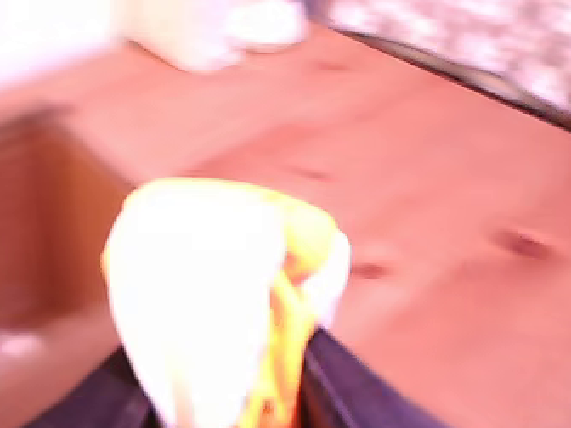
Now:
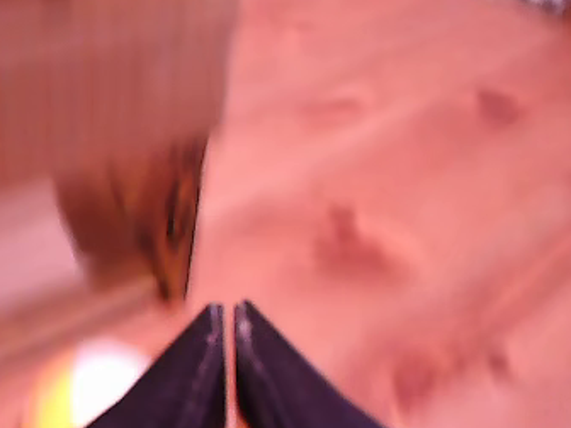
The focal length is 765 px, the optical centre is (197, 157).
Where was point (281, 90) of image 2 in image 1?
hidden
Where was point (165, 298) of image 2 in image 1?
out of view
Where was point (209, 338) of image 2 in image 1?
on the gripper
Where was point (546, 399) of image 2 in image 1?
out of view
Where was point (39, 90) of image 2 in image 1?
out of view
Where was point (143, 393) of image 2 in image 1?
on the gripper
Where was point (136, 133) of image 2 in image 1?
out of view
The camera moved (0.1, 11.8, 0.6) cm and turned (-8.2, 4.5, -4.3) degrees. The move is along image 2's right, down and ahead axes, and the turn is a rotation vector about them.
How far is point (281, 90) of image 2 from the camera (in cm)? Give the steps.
Match in image 1: hidden, so can't triangulate
Estimated depth: about 50.2 cm
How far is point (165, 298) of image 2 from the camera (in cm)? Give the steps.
Match in image 1: out of view, so can't triangulate
Estimated depth: about 35.7 cm
